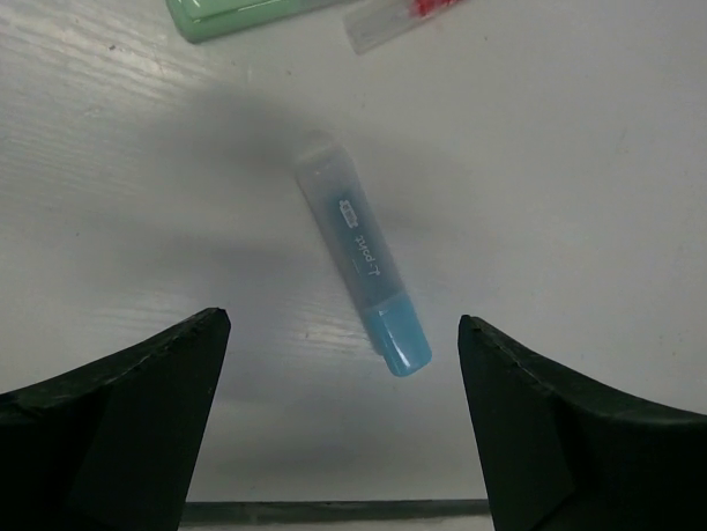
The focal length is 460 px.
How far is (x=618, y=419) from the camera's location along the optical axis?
63 millimetres

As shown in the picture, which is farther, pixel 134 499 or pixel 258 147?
pixel 258 147

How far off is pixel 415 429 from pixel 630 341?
0.162m

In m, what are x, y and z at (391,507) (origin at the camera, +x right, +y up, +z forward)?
(0.023, -0.149, 0.276)

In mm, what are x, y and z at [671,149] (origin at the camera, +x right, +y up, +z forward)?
(187, 68, 263)

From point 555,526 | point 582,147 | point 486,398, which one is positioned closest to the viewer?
point 555,526

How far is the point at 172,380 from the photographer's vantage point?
111 millimetres

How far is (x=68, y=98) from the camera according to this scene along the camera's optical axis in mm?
164

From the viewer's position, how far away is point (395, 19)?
19.2 cm

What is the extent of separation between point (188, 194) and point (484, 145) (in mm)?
141

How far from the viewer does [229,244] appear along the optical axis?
198 millimetres

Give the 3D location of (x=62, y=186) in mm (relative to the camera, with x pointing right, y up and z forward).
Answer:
(-110, 30, 171)

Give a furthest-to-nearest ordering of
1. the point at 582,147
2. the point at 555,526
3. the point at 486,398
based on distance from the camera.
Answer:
the point at 582,147 > the point at 486,398 > the point at 555,526

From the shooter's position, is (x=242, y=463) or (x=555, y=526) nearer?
(x=555, y=526)

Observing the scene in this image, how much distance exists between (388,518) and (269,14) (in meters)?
0.277

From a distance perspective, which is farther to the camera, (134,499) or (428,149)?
(428,149)

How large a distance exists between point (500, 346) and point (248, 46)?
5.77 inches

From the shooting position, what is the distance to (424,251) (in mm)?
230

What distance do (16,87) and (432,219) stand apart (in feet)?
0.574

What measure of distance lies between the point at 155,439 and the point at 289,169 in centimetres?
12.6

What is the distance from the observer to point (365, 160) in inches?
8.12

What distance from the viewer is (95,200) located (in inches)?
6.94

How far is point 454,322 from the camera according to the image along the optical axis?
0.820 ft
